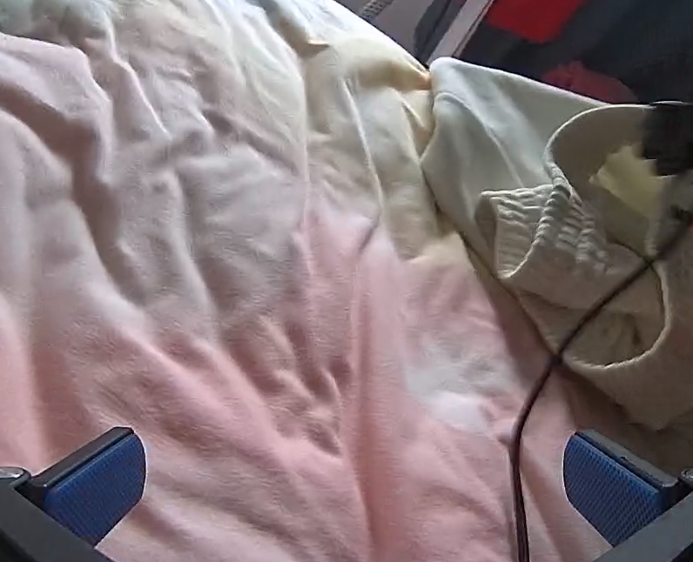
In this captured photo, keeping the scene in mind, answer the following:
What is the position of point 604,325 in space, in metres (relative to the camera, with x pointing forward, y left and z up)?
(0.362, -0.152, -0.026)

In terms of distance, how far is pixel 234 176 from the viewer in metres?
0.313

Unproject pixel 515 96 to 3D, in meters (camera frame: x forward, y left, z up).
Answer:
(0.515, -0.141, 0.155)

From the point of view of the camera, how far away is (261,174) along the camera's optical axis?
326 millimetres

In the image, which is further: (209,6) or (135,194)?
(209,6)

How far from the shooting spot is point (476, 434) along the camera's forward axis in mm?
286

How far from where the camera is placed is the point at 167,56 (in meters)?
0.349

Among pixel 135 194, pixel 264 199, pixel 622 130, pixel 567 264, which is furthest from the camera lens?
pixel 622 130

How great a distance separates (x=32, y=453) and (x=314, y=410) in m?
0.114

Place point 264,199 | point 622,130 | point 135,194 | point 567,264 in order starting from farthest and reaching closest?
1. point 622,130
2. point 567,264
3. point 264,199
4. point 135,194

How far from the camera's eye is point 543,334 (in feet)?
1.243

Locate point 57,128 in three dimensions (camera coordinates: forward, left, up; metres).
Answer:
(0.264, 0.129, 0.068)

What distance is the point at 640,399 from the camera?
0.356 meters

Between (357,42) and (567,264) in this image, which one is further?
(357,42)

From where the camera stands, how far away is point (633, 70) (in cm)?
146.5

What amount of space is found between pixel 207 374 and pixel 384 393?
0.266 ft

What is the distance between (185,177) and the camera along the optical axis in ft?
0.968

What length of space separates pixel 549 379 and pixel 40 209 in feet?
0.908

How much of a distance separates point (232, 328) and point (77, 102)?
0.134 m

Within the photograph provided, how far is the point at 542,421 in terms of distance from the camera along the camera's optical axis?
1.054 ft

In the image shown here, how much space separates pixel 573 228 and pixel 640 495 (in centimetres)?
30.7

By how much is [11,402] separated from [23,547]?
12.3 cm

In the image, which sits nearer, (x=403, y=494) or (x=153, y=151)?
(x=403, y=494)
